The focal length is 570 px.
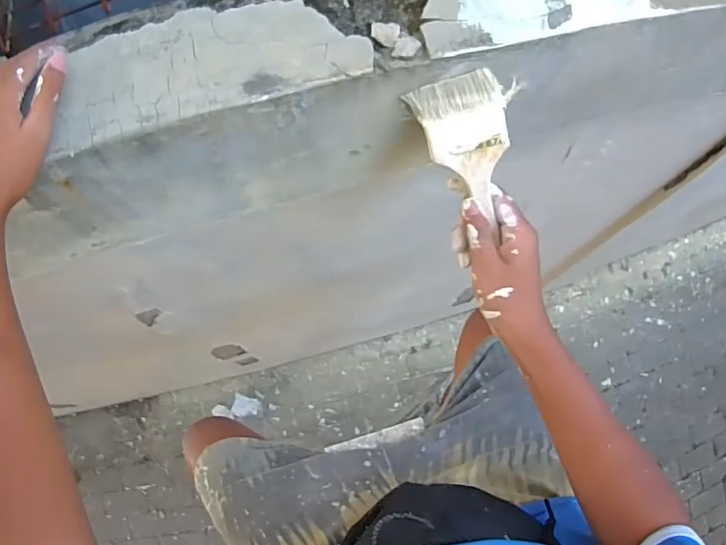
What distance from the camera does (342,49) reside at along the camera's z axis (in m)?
0.39

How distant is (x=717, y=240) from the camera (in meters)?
2.21

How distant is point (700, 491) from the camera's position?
1903mm

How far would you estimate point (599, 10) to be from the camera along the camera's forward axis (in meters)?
0.40

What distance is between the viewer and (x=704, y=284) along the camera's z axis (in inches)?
84.06

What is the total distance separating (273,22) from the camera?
0.39m
